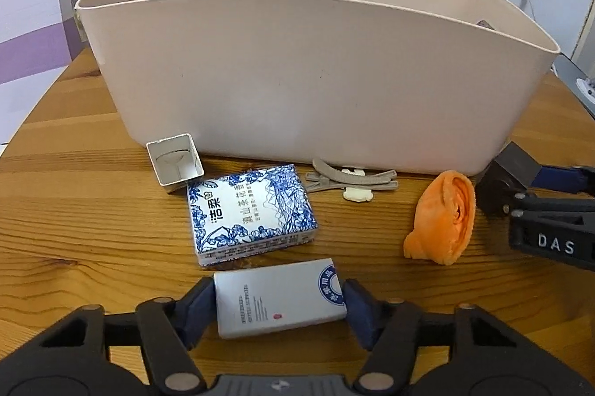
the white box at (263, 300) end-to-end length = 0.055 m.
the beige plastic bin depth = 0.141 m.
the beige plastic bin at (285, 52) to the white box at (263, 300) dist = 0.112 m.
